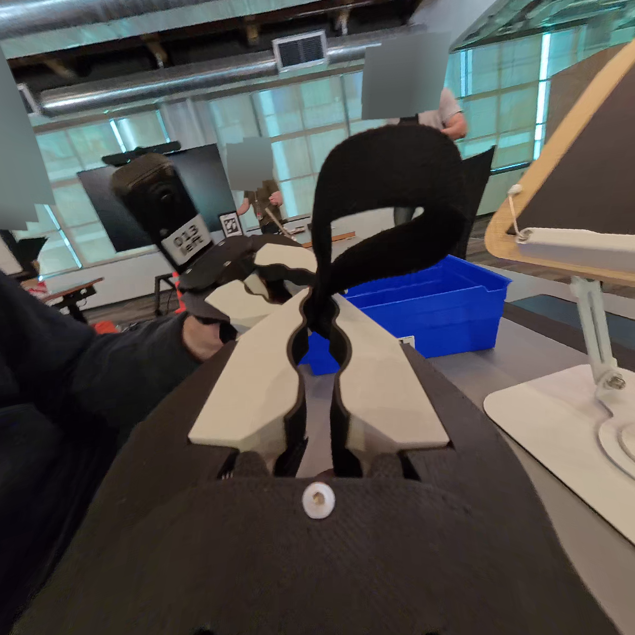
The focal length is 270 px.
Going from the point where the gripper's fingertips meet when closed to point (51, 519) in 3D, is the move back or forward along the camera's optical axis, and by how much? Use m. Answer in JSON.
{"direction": "forward", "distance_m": 0.131}

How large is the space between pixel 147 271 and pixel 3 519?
17.393 ft

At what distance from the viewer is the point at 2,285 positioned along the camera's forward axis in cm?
29.2

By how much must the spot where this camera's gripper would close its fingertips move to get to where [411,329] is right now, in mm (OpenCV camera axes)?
(130, 32, 214)

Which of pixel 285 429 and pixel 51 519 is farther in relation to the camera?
pixel 51 519

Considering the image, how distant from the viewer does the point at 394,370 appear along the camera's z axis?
0.274 feet

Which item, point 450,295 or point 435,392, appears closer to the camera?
point 435,392

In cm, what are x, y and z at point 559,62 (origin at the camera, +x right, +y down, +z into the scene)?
(395.3, -415.9, 434.8)

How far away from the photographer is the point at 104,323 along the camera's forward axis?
286.1 cm

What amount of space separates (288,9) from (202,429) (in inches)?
188.41

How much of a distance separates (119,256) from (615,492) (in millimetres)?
5863

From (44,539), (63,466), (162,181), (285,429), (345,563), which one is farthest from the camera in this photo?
(63,466)

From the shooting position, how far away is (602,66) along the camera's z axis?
7.772 ft

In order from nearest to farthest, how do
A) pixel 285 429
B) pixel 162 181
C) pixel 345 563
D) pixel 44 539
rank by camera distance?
pixel 345 563 → pixel 285 429 → pixel 162 181 → pixel 44 539

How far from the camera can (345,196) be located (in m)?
0.076

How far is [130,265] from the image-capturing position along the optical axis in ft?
15.198

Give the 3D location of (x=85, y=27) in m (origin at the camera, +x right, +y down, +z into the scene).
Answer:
(-2.012, -2.508, 2.307)

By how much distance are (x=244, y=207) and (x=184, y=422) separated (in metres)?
3.685

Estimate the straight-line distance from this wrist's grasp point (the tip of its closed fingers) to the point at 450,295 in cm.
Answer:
25.2

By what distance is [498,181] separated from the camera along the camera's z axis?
191.56 inches

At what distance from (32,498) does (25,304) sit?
21.0 cm

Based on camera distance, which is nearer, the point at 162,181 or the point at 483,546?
the point at 483,546

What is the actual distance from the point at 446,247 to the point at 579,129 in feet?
0.942

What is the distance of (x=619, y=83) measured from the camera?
0.737 feet

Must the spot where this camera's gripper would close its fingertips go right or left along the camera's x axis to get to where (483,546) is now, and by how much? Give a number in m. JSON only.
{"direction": "right", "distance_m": 0.027}

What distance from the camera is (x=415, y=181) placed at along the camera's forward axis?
0.235ft

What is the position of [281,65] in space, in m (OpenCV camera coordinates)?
(-0.475, -3.331, 3.523)
